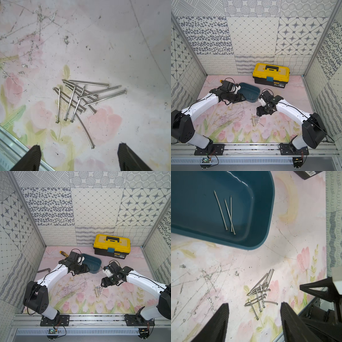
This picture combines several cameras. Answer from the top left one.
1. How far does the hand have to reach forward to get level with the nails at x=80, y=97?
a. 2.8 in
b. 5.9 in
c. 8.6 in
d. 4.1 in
d
